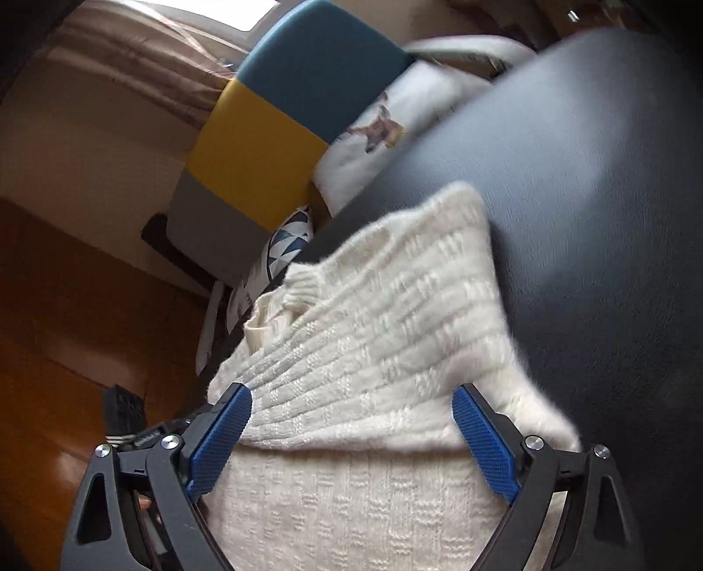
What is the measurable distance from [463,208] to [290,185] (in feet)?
2.462

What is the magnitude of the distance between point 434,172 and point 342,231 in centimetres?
13.5

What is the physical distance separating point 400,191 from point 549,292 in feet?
0.624

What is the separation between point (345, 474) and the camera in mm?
164

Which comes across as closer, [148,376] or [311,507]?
[311,507]

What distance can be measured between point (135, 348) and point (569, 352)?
5.277 ft

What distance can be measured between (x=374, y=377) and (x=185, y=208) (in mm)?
1033

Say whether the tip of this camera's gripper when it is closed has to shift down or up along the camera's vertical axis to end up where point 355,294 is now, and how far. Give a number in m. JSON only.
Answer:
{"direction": "up", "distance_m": 0.048}

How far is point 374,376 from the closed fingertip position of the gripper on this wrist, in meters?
0.049

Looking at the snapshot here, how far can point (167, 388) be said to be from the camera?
1133mm

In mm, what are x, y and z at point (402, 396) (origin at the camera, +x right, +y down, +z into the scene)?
(31, 52, 152)

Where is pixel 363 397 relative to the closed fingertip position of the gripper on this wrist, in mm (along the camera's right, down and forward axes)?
(8, 23, 45)

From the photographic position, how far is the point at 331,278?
25.2 cm

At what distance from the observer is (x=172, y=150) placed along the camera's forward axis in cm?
83.1

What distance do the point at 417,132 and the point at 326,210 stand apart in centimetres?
41.0

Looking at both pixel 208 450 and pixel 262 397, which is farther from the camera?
pixel 262 397

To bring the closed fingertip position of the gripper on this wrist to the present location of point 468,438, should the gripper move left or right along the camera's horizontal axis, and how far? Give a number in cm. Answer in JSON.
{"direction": "right", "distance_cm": 4.8}

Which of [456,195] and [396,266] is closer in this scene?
[456,195]

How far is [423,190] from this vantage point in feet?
0.757

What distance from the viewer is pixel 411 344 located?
158mm

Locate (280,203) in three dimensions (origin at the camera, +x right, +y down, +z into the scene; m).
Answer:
(-0.226, -0.342, 0.820)

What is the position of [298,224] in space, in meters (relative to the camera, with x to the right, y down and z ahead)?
(-0.152, -0.249, 0.777)

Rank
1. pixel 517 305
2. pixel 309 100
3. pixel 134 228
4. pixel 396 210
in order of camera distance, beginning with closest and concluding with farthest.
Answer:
1. pixel 517 305
2. pixel 396 210
3. pixel 309 100
4. pixel 134 228

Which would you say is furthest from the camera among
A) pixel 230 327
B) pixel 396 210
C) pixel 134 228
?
pixel 134 228

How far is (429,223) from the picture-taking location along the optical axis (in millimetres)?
163

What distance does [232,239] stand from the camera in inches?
36.57

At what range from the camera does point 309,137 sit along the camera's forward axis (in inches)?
26.29
